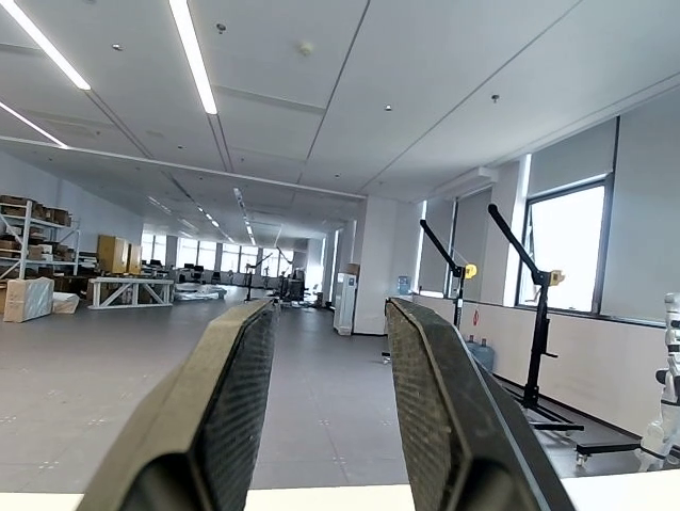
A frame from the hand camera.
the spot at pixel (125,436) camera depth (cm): 5.9
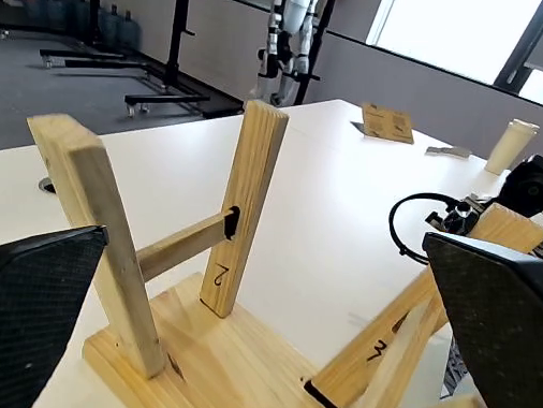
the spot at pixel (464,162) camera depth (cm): 115.3
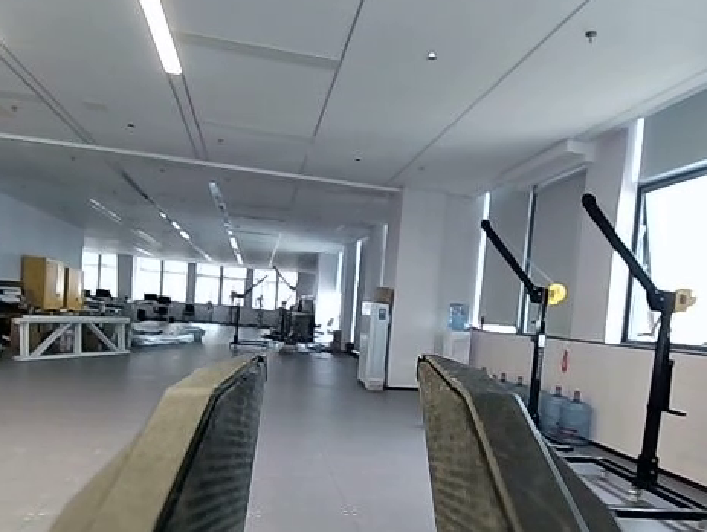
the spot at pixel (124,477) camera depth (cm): 5.8
